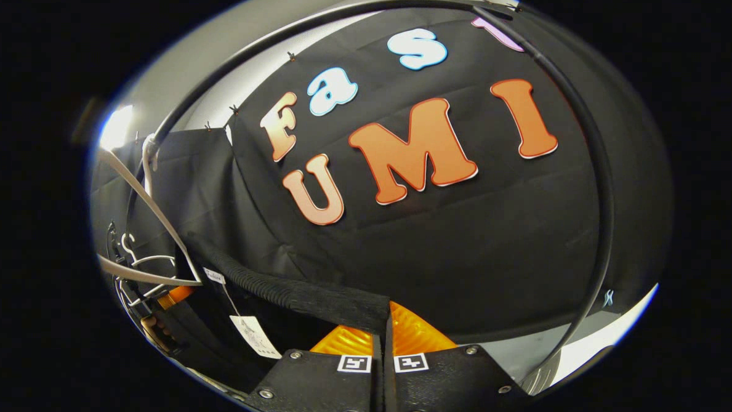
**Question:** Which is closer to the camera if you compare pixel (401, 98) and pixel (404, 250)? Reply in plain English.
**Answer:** It's pixel (401, 98).

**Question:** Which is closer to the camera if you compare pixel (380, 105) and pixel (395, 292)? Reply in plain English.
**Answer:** It's pixel (380, 105).

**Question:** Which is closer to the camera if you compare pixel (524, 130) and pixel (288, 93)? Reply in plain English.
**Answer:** It's pixel (524, 130).

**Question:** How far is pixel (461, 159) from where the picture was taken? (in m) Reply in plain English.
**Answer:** Estimated at 0.564m.

